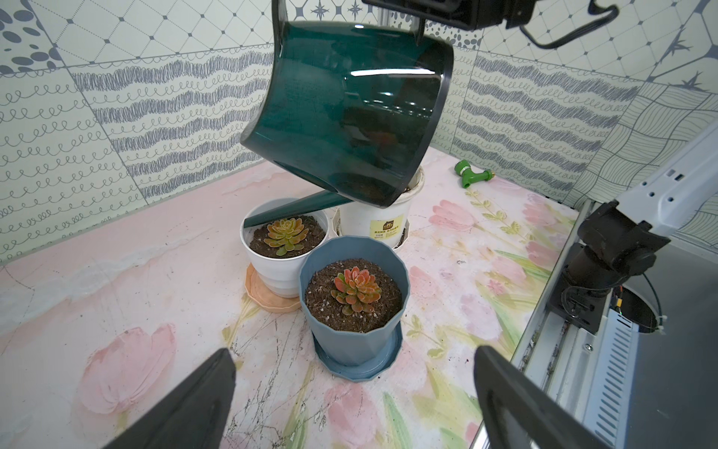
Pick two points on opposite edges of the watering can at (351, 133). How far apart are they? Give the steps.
Physical size ≈ 14.4 cm
Edges: (259, 112), (425, 151)
Size in pixels = √((425 − 259)² + (151 − 112)²) = 171 px
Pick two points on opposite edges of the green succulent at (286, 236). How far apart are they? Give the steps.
Physical size ≈ 4.8 cm
Edges: (280, 219), (291, 250)
Size in pixels = √((291 − 280)² + (250 − 219)²) = 33 px
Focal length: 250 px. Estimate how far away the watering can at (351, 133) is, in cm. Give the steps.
Distance from the camera = focal length × physical size / size in pixels = 250 × 14.4 / 171 = 21.1 cm
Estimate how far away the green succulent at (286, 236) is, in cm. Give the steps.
Distance from the camera = focal length × physical size / size in pixels = 250 × 4.8 / 33 = 36.4 cm
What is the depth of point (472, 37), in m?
0.690
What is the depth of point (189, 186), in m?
0.652
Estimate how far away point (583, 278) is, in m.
0.425
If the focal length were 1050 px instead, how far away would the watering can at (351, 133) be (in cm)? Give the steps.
Distance from the camera = focal length × physical size / size in pixels = 1050 × 14.4 / 171 = 88.4 cm
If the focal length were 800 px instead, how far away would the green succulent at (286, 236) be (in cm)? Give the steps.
Distance from the camera = focal length × physical size / size in pixels = 800 × 4.8 / 33 = 116.4 cm
